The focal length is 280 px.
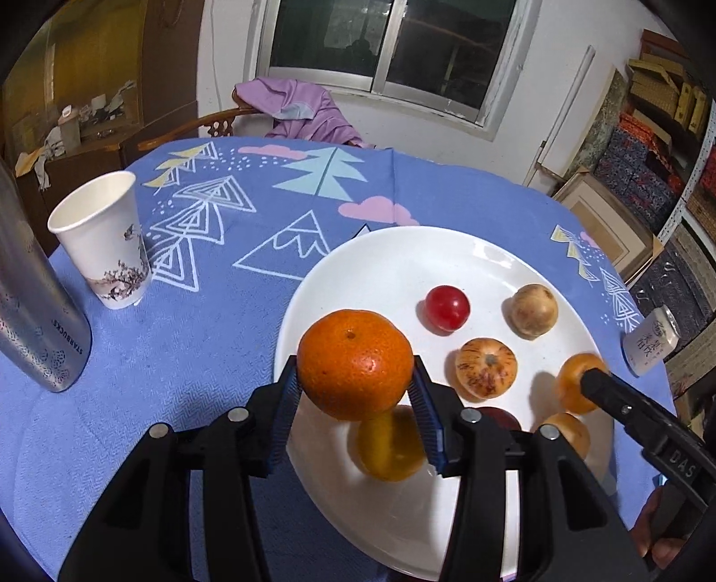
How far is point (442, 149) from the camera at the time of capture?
1.103m

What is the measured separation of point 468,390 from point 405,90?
131.0 centimetres

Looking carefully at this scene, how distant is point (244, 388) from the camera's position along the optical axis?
0.143m

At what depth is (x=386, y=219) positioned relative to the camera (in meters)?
0.271

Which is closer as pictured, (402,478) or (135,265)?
(402,478)

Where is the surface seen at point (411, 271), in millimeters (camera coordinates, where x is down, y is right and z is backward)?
(-18, 45, -211)

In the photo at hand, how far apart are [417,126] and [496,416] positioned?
4.082ft

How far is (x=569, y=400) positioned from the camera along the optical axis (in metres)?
0.142

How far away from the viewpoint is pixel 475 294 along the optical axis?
0.718 ft

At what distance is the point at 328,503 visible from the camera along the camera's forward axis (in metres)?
0.086

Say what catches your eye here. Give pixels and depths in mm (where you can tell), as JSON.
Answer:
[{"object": "paper cup", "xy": [104, 250]}, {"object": "white plate", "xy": [403, 260], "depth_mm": 210}, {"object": "steel bottle", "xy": [31, 313]}]

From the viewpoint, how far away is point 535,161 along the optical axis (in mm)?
1079

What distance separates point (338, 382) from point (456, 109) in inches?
55.72

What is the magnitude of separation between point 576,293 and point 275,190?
1.295ft

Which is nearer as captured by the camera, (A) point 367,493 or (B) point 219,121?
(A) point 367,493

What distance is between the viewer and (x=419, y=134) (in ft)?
3.480

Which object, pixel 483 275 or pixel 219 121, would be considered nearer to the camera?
pixel 483 275

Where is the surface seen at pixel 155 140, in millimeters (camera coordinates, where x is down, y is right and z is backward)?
(-444, -571, -541)
